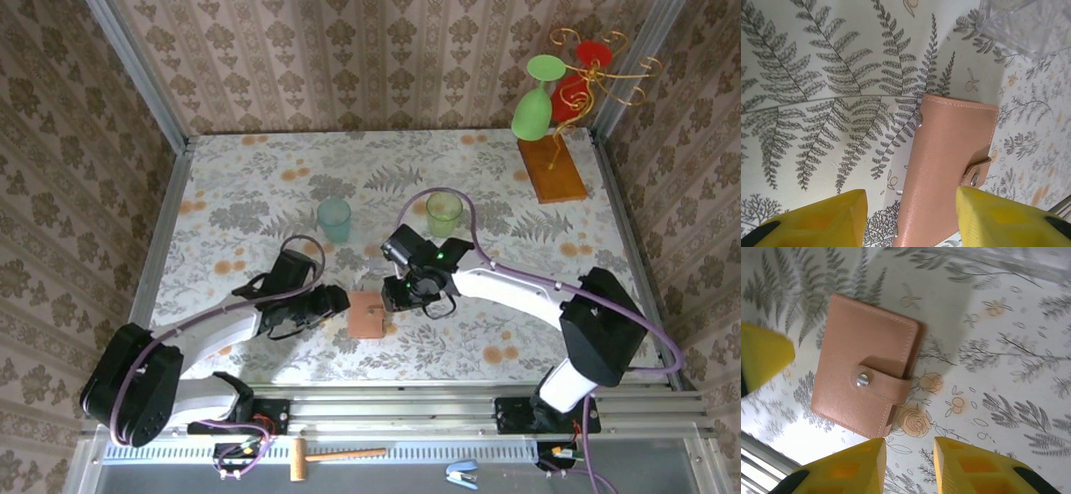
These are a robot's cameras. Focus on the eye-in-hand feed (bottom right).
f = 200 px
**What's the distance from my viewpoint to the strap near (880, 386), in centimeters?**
approximately 15.0 cm

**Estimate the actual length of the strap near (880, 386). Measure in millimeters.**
approximately 45 mm

